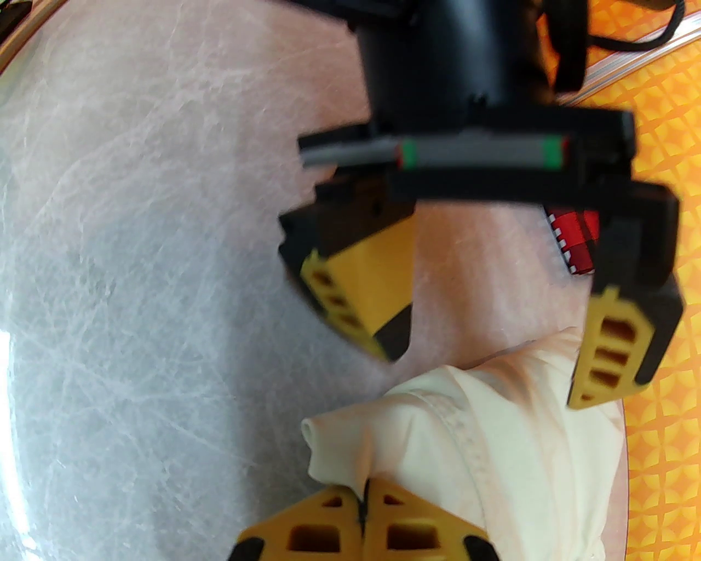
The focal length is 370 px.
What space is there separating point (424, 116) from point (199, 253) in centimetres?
10.7

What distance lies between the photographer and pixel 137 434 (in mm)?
105

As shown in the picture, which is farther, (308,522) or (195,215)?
(195,215)

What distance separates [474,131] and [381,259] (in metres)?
0.075

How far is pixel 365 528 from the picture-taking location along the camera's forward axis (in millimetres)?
63

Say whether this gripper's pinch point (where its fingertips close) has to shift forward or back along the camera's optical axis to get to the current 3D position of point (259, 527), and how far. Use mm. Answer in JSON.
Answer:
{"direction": "back", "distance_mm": 28}

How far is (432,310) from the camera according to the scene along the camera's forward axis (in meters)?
0.221

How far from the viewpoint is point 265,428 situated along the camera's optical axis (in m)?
0.136

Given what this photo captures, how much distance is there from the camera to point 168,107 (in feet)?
0.507

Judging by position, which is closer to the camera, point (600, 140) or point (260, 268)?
point (600, 140)

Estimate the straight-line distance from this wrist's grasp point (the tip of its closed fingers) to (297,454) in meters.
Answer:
0.057

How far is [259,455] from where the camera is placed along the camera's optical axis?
0.130 m

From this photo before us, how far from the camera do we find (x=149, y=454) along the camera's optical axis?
0.344 ft

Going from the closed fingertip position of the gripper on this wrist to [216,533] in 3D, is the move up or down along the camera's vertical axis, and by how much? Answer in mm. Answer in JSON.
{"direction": "down", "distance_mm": 38}

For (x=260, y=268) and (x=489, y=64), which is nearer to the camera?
(x=489, y=64)

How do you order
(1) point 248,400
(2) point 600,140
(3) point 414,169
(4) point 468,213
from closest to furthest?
(2) point 600,140 → (3) point 414,169 → (1) point 248,400 → (4) point 468,213

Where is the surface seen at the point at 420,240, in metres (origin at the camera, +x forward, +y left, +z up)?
(0.238, -0.047, 0.037)

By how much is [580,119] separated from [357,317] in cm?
10.5

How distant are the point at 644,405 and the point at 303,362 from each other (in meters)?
0.534

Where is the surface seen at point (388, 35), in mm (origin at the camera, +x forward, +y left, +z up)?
(72, -9, 64)

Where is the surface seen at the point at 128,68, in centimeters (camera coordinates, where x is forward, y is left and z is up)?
(14.4, 12.5, 12.9)

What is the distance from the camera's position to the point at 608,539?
30.0 cm

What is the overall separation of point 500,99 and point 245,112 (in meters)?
0.160

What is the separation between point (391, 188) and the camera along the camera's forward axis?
0.284 ft

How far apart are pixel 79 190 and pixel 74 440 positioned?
9.9cm

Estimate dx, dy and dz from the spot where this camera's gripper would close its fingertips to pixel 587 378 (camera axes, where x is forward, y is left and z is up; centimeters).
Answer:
(0.1, -7.0, 2.4)

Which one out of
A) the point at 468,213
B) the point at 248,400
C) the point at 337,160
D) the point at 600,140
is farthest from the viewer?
the point at 468,213
